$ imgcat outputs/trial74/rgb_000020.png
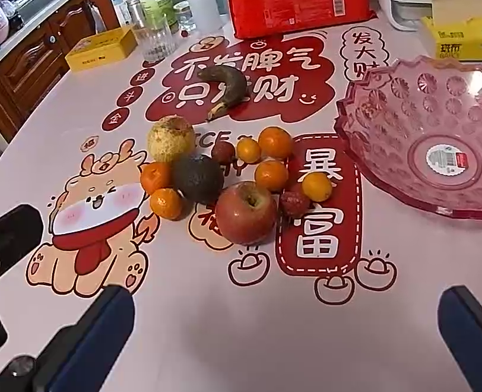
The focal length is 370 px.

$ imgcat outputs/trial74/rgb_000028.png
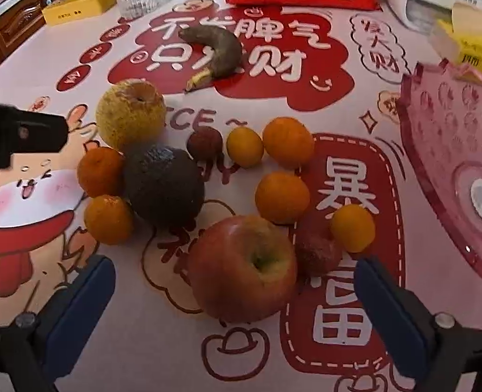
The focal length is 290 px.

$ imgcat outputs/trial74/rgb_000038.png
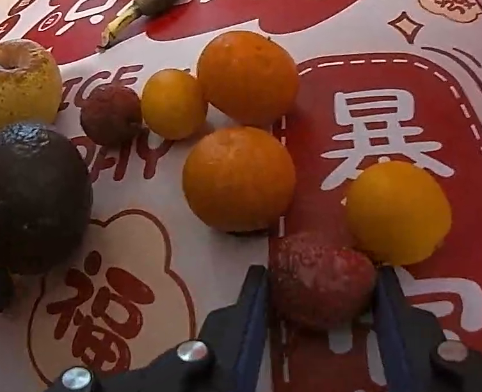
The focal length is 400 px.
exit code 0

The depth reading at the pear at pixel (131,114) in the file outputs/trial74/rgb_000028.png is 23 centimeters.
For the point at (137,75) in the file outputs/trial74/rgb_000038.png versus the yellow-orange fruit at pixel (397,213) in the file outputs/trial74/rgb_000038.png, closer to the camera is the yellow-orange fruit at pixel (397,213) in the file outputs/trial74/rgb_000038.png.
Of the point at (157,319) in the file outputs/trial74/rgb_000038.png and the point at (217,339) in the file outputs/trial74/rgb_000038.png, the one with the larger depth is the point at (157,319) in the file outputs/trial74/rgb_000038.png.
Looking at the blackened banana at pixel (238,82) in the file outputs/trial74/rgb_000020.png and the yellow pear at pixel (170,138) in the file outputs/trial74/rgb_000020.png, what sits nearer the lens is the yellow pear.
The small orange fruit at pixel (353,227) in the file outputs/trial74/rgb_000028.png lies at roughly 19 centimeters from the camera.
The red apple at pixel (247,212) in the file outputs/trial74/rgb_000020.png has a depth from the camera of 36 centimeters.
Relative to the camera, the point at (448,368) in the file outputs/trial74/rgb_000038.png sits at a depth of 7 centimeters.
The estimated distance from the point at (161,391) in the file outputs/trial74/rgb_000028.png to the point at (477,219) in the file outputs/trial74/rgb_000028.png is 30 centimeters.
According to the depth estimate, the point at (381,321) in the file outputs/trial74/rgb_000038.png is 10 centimeters from the camera.
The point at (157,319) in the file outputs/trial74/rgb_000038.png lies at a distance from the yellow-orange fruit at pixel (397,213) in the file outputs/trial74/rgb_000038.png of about 9 centimeters.
